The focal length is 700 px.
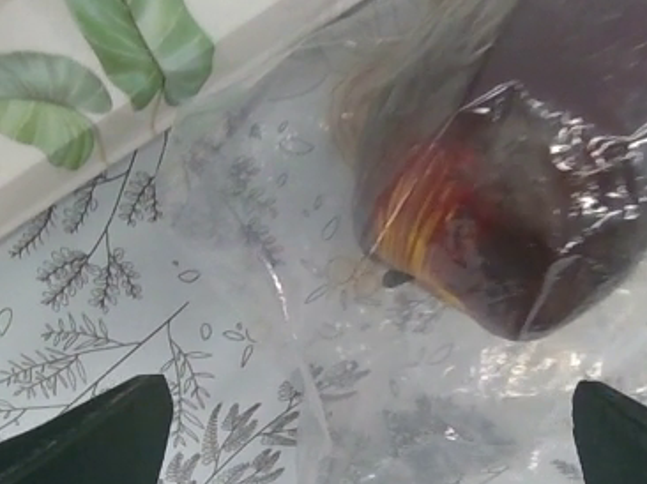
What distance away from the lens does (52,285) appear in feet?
0.779

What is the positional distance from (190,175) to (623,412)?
0.148m

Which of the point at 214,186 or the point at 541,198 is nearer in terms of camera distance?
the point at 541,198

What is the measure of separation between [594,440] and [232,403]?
0.483ft

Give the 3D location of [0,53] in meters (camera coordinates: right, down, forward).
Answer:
(-0.090, -0.052, 0.206)

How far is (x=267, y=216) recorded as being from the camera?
0.727 ft

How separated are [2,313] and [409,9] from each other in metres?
0.167

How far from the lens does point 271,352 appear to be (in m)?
0.238

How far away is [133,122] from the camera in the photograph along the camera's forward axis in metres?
0.211

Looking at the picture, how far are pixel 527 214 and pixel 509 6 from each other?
0.046 metres

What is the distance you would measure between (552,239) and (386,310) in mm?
97

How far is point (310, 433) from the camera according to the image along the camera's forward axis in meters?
0.248

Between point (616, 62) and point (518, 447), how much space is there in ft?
0.500

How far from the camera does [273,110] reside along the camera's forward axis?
210mm

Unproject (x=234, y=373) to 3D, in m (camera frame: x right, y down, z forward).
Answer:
(-0.031, 0.046, 0.243)

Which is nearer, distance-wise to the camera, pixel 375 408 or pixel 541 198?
pixel 541 198

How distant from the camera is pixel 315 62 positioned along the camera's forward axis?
20.4 cm

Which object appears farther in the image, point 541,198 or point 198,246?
point 198,246

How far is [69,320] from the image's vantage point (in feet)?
0.792

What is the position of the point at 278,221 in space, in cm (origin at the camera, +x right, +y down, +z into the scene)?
(-1.4, -0.6, 22.2)

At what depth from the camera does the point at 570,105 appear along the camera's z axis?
134 millimetres

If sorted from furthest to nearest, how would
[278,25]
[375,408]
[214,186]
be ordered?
1. [375,408]
2. [214,186]
3. [278,25]

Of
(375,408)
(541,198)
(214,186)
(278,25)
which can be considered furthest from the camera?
(375,408)
